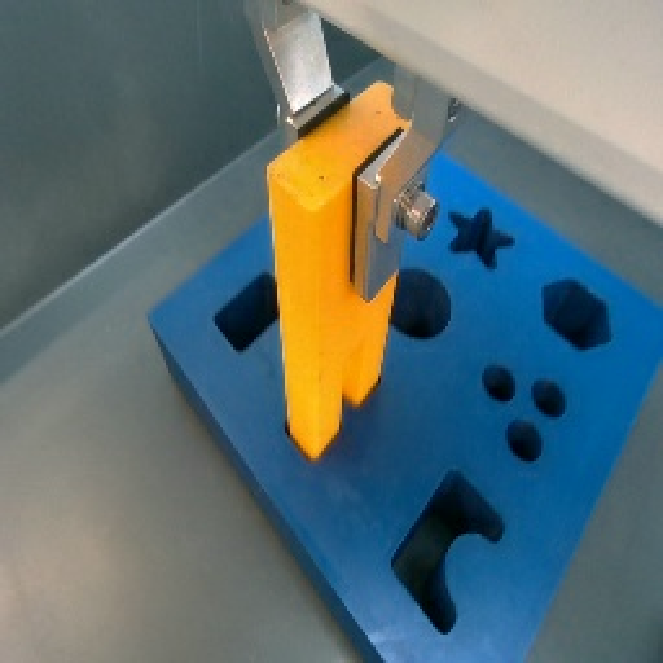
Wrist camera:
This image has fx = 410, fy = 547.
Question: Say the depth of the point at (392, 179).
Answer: In camera coordinates, the point at (392, 179) has a depth of 11.1 cm.

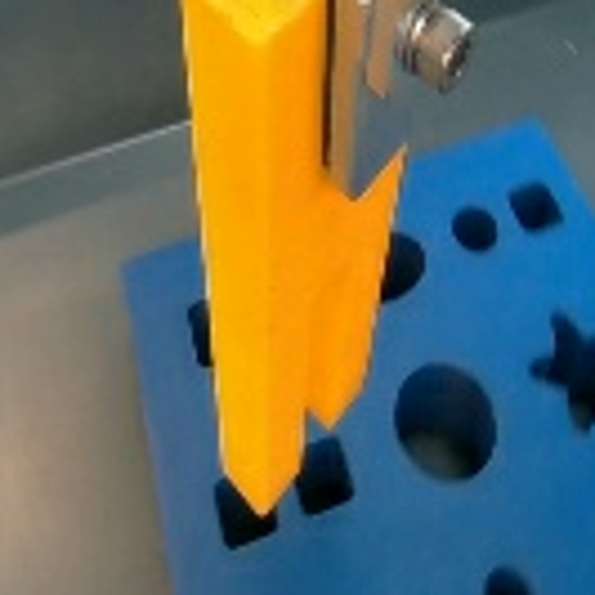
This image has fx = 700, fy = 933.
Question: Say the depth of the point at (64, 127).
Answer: In camera coordinates, the point at (64, 127) has a depth of 43.0 cm.

